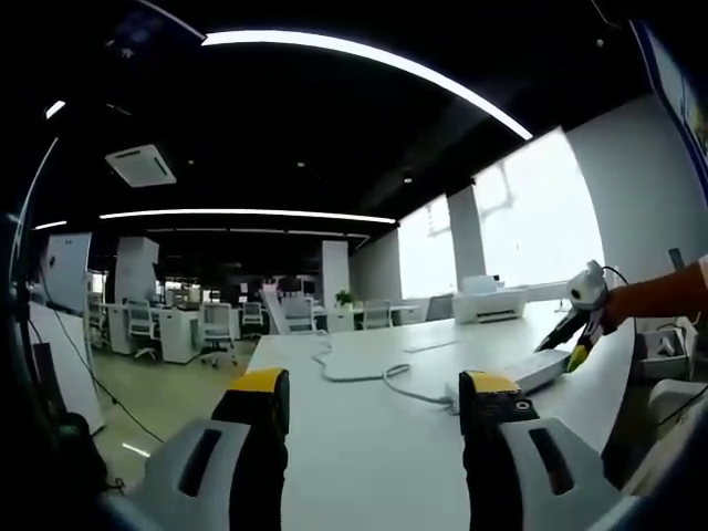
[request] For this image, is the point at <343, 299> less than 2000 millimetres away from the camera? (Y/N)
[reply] N
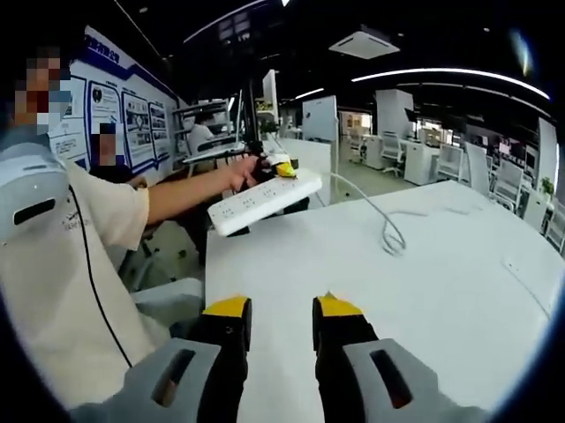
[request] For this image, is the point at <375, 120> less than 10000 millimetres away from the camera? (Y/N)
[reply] Y
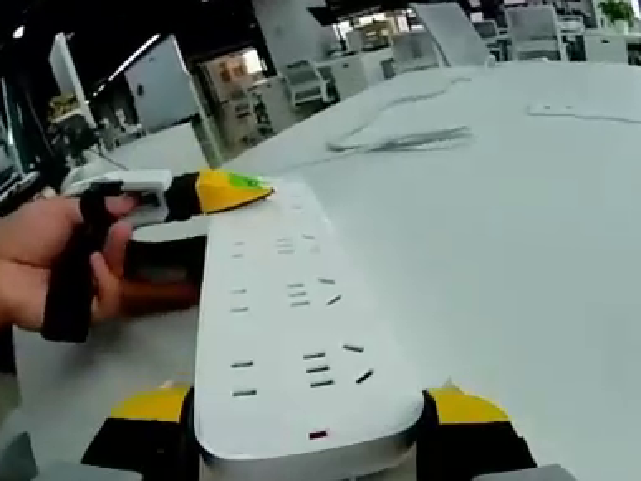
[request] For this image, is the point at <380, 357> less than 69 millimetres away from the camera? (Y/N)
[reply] N
